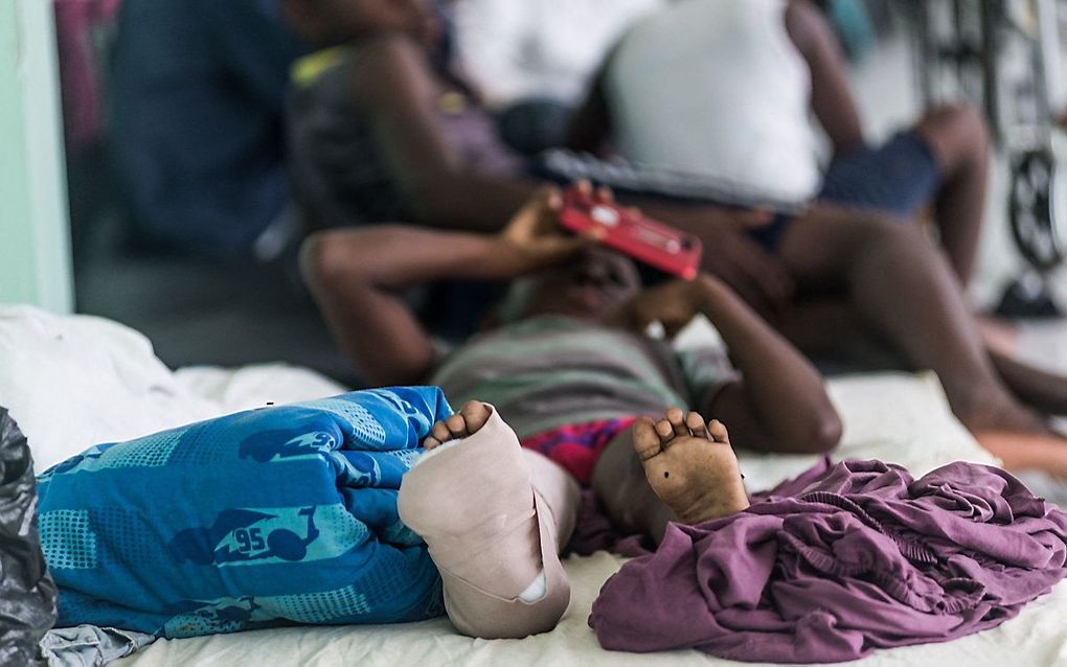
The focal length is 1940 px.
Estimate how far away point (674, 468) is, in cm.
156.4
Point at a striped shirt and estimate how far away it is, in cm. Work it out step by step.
Location: (579, 373)
Edge pixels: (435, 373), (736, 375)
Apparent size = sqrt((736 - 435)^2 + (375 - 373)^2) = 301 px
True size: about 30.4 cm
Distance from the camera = focal length * true size / apparent size = 1940 * 30.4 / 301 = 195.9 cm
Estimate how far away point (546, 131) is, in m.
2.884
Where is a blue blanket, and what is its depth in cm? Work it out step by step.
Location: (247, 522)
Edge pixels: (45, 551), (393, 497)
Apparent size = sqrt((393 - 45)^2 + (551 - 497)^2) = 352 px
True size: about 27.3 cm
Distance from the camera = focal length * true size / apparent size = 1940 * 27.3 / 352 = 150.5 cm
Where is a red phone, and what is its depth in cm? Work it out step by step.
Location: (633, 235)
Edge pixels: (564, 204), (699, 262)
Apparent size = sqrt((699 - 564)^2 + (262 - 204)^2) = 147 px
True size: about 16.4 cm
Distance from the camera = focal length * true size / apparent size = 1940 * 16.4 / 147 = 216.4 cm
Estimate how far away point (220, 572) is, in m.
1.495
